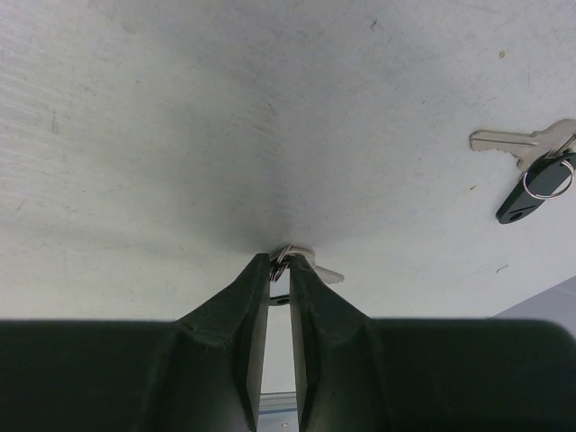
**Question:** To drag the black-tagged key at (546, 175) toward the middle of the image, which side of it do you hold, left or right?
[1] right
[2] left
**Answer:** [2] left

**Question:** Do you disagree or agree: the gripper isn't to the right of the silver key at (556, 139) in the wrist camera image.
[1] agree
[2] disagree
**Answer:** [1] agree

